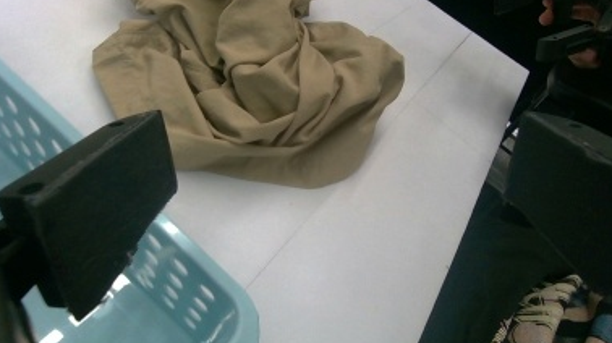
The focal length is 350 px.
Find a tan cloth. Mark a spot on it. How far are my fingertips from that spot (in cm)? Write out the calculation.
Where the fingertips would meet: at (329, 141), depth ≈ 10.8 cm
Tan cloth: at (272, 88), depth ≈ 22.5 cm
Ahead = object depth − fingertip depth = 22.5 − 10.8 = 11.7 cm
Right of the fingertips ≈ -3.1 cm
Down from the fingertips ≈ -4.0 cm
Straight-line distance = √(ahead² + right² + down²) = √(11.7² + (-3.1)² + (-4.0)²) = 12.7 cm
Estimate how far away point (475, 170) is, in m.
0.357
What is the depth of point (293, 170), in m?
0.265
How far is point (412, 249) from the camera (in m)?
0.272
